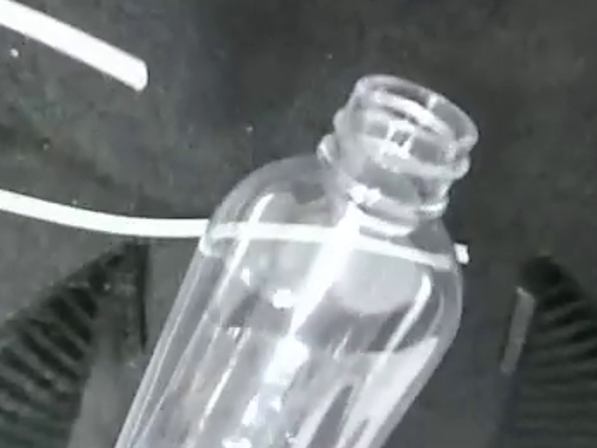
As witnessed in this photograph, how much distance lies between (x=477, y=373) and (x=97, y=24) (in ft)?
0.327

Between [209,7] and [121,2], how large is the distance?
0.014 metres

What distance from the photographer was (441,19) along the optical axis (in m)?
0.124

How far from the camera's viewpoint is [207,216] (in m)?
0.142

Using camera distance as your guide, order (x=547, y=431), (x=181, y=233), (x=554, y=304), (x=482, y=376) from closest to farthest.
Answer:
(x=547, y=431)
(x=554, y=304)
(x=181, y=233)
(x=482, y=376)

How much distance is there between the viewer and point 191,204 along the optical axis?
14.0 cm

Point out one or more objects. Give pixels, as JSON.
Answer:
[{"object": "bottle", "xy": [308, 366]}]

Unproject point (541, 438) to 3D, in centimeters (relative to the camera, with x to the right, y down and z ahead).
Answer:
(2.7, 2.4, 9.4)

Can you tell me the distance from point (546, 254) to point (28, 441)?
0.097 m

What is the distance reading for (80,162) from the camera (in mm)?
135

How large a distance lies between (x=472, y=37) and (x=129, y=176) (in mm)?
62

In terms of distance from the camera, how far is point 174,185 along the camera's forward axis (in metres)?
0.138

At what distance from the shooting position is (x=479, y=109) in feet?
0.434

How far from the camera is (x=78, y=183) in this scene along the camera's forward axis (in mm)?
138

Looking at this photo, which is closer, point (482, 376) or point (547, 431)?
point (547, 431)

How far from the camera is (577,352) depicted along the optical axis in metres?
0.107

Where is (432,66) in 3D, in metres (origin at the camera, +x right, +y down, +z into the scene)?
(0.022, -0.025, 0.128)

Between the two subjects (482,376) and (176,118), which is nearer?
(176,118)
